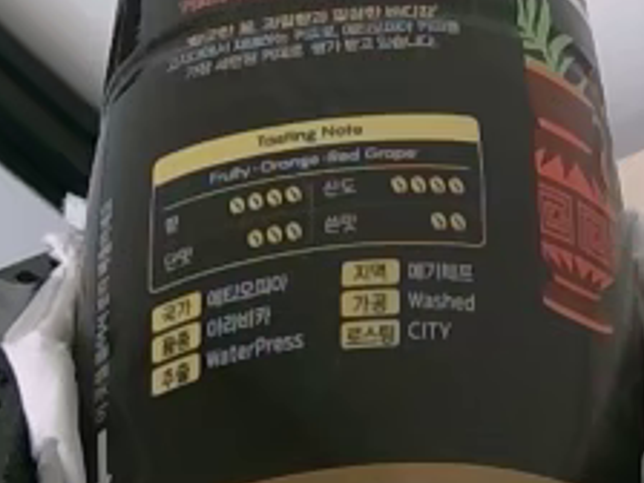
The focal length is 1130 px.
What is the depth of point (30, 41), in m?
0.56
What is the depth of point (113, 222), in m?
0.11
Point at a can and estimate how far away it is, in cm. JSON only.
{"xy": [360, 355], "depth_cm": 9.2}
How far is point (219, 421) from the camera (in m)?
0.09
